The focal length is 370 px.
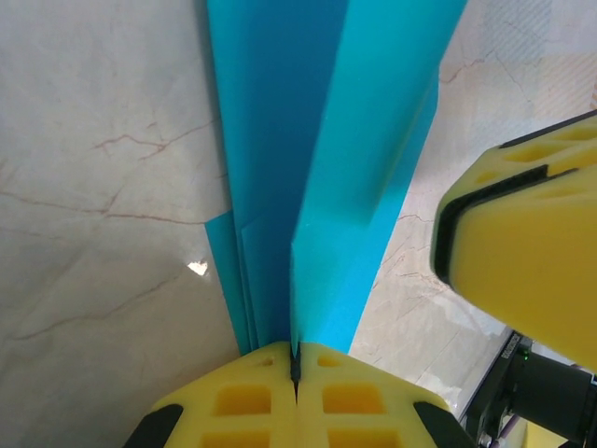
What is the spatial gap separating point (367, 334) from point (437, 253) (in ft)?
0.248

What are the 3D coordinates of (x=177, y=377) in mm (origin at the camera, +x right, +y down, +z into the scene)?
(-24, 31, 75)

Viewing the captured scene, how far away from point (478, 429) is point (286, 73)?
1.078ft

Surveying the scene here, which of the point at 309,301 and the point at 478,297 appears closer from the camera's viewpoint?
the point at 478,297

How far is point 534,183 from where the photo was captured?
0.207 feet

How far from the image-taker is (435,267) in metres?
0.067

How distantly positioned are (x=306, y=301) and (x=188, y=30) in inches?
2.59

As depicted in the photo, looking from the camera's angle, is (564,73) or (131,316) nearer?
(131,316)

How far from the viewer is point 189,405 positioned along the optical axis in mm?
62

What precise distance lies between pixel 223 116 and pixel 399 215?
0.084 meters

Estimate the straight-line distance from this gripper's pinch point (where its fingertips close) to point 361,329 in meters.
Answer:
0.044

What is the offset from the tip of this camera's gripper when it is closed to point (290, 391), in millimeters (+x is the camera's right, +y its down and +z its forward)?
(-1, -5, -27)

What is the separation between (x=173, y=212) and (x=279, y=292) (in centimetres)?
3.3

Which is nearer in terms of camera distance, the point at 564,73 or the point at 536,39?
the point at 536,39

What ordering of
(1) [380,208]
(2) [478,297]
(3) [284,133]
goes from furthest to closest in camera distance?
(1) [380,208] → (3) [284,133] → (2) [478,297]

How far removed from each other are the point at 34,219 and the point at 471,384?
1.041ft

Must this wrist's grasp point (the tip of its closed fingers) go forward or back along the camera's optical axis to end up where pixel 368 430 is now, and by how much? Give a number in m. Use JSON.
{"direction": "back", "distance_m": 0.036}

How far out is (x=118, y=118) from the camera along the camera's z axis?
5.6 centimetres

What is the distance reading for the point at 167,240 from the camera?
0.219 feet

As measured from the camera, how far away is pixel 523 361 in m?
0.348

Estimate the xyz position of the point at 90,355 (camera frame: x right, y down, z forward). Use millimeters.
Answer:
(-34, 22, 61)

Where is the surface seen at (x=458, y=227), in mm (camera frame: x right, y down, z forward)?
(27, 0, 60)

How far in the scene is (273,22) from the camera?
0.232 feet

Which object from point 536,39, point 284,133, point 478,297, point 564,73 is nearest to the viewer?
point 478,297

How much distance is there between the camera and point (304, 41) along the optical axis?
0.078 metres

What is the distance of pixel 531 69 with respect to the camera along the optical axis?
0.731 feet

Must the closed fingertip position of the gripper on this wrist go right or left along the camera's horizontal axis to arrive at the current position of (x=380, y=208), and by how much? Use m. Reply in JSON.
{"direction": "right", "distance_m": 0.028}
